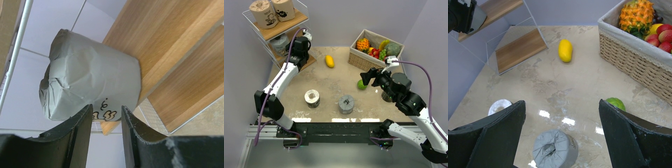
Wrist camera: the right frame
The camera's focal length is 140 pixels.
- Would you say the dark grey roll seen at <555, 149> is behind pixel <589, 58>, depth-wise, from the camera's view?
- No
- Pick the nearer of the cream roll seen at <500, 106> and the yellow mango seen at <565, 50>. Tell me briefly.
- I'd say the cream roll.
- How far is the wicker fruit basket seen at <630, 66> from where the picture was taken? Tell me briefly.
- 47.1 cm from the camera.
- Taking depth into account, what's the distance between the cream roll seen at <500, 106> and the yellow mango seen at <565, 50>? Tell me briefly.
- Somewhere around 34.7 cm.
- Which of pixel <613, 90> or pixel <655, 80> is the shorter distance from the camera? Tell me briefly.
- Pixel <655, 80> is closer to the camera.
- What's the camera's distance to pixel <635, 78>? Tell me briefly.
- The camera is 48.8 cm from pixel <635, 78>.
